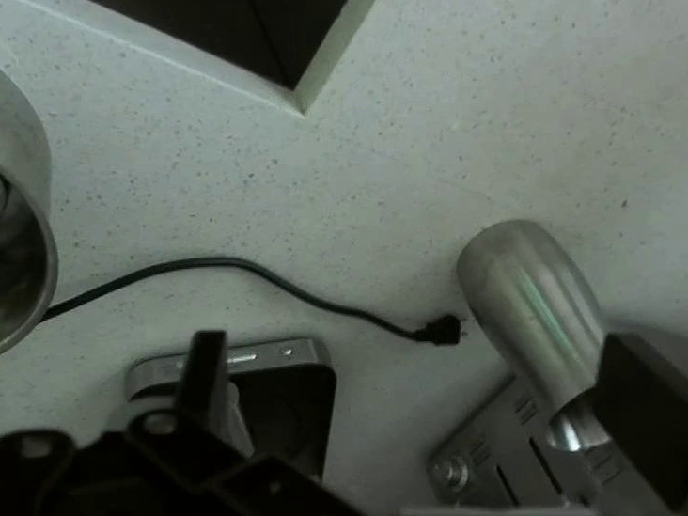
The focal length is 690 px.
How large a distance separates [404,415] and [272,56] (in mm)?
375

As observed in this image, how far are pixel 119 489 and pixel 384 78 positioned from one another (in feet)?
1.207

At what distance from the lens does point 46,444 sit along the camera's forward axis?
101 mm

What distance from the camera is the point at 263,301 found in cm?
53.6

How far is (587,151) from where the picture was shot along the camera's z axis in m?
0.527

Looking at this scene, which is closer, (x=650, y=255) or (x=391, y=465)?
(x=650, y=255)

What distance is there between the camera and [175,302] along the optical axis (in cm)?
51.2

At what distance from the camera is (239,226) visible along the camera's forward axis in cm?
48.3

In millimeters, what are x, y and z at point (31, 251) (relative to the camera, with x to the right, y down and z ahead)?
(-180, -4, 382)

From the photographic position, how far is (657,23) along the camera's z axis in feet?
1.536

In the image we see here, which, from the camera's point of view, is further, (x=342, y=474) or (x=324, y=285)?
(x=342, y=474)

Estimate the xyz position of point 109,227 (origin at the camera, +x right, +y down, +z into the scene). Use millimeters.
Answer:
(-158, -20, 451)

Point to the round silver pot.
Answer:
(18, 301)

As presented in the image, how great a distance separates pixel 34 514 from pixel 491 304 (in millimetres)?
462

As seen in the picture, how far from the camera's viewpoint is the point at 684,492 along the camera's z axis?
13.4 centimetres

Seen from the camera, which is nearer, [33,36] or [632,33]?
[33,36]

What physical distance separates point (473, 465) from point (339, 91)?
1.405 ft

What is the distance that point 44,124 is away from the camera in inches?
15.44
